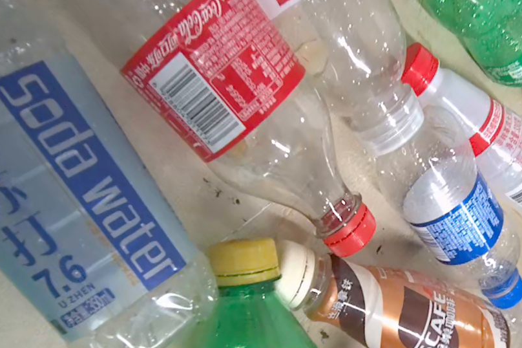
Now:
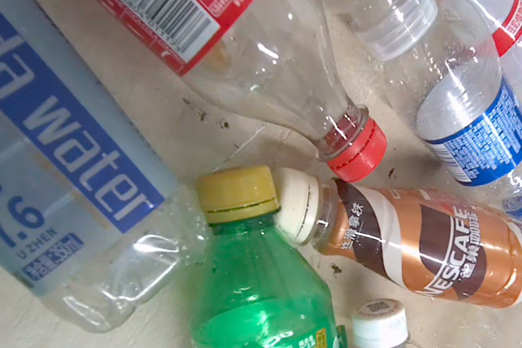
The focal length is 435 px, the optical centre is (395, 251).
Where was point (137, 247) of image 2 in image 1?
[159, 303]
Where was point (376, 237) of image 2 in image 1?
[361, 308]
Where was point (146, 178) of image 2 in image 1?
[174, 246]
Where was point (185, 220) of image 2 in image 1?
[200, 282]
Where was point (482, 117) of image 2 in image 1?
[460, 206]
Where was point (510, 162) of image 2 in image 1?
[484, 245]
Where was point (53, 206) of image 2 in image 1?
[95, 264]
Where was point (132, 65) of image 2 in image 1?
[164, 150]
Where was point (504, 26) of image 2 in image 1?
[480, 131]
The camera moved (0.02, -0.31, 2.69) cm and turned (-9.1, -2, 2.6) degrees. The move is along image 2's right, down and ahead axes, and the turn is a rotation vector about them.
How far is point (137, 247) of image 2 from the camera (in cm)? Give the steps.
In image 1: (159, 303)
Lens distortion: small
With the camera's turn undone = (159, 303) rotated by (9.1, 2, -2.6) degrees = (181, 243)
Parallax in x = 181 − 137 = 44 px
Pixels from centre = 181 − 395 = -214 px
Depth = (focal length × move right − pixels from centre × move ahead) / parallax = (435 × 0.02 − (-214) × 2.69) / 44 = (8.7 − (-575.66)) / 44 = 584.36 / 44 = 13.3 cm
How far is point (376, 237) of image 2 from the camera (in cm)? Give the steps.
In image 1: (361, 308)
Lens distortion: small
With the camera's turn undone = (361, 308) rotated by (9.1, 2, -2.6) degrees = (378, 240)
Parallax in y = 240 − 237 = 3 px, too small to triangulate
Depth ≈ 21.5 cm
